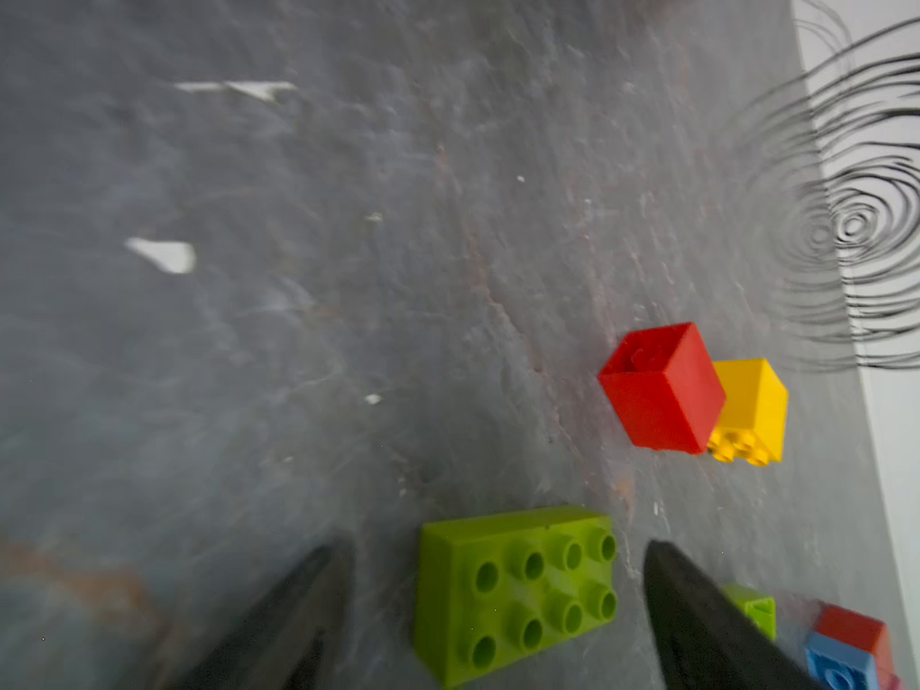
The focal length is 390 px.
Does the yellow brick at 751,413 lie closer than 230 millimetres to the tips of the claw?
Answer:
yes
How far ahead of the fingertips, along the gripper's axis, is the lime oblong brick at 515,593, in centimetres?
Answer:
0.5 centimetres
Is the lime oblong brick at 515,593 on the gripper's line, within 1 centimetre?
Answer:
no
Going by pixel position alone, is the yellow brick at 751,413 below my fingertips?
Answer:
no
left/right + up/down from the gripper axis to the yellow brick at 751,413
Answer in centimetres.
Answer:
12.4 centimetres right and 2.4 centimetres down
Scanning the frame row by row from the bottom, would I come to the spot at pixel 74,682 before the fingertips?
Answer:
yes
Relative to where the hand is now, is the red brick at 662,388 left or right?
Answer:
right
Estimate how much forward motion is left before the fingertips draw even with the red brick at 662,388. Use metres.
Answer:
0.061 metres
